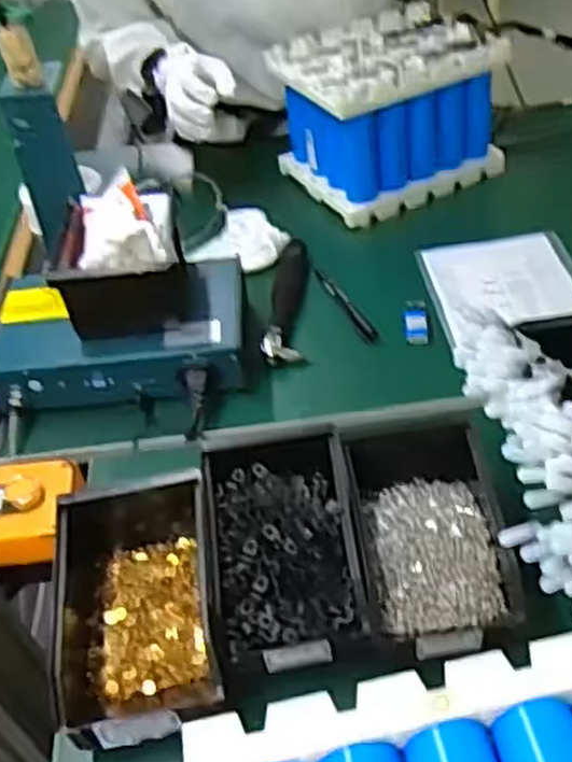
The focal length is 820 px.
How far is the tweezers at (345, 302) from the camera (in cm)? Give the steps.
Opposite edges: (316, 269), (376, 342)
Physical size across the line of sight ≈ 9.9 cm
Size in pixels = √((376 - 316)² + (342 - 269)²) = 94 px
Depth = focal length · physical size / size in pixels = 820 · 9.9 / 94 = 86.4 cm
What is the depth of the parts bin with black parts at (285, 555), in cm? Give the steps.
Opposite edges: (271, 442), (301, 668)
Physical size across the line of sight ≈ 16.5 cm
Size in pixels = √((301 - 271)² + (668 - 442)²) = 228 px
Depth = focal length · physical size / size in pixels = 820 · 16.5 / 228 = 59.3 cm
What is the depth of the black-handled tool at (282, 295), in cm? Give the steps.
Opposite edges: (291, 238), (283, 366)
Physical size across the line of sight ≈ 13.5 cm
Size in pixels = √((291 - 283)² + (366 - 238)²) = 128 px
Depth = focal length · physical size / size in pixels = 820 · 13.5 / 128 = 86.5 cm
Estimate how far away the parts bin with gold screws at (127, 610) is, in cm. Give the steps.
Opposite edges: (88, 492), (115, 749)
Physical size across the line of sight ≈ 18.4 cm
Size in pixels = √((115 - 88)² + (749 - 492)²) = 258 px
Depth = focal length · physical size / size in pixels = 820 · 18.4 / 258 = 58.5 cm
